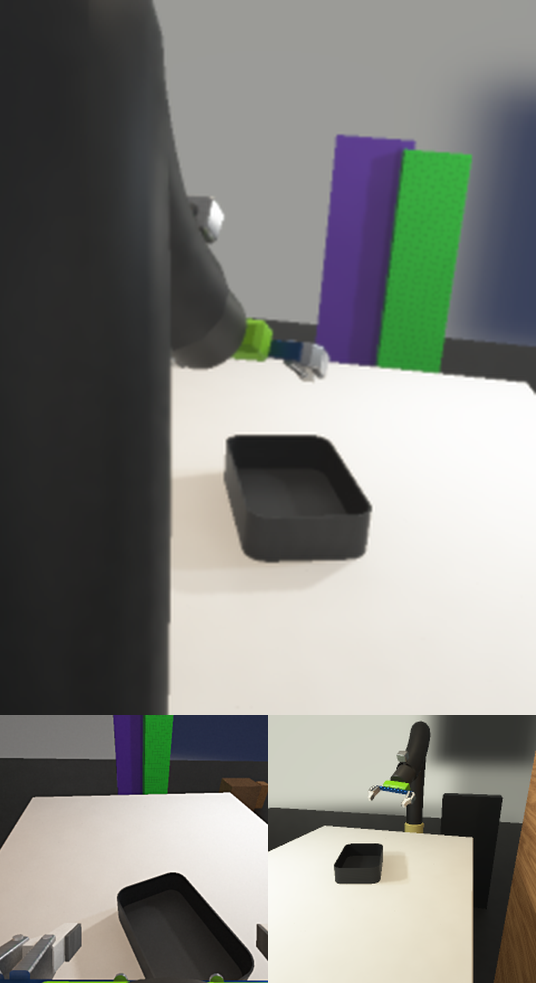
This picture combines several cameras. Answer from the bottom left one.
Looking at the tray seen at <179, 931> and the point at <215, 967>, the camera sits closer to the point at <215, 967>.
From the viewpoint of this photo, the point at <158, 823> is 62 cm away.
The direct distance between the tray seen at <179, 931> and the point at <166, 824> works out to 34 cm.
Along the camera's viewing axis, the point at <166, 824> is 61 cm out.
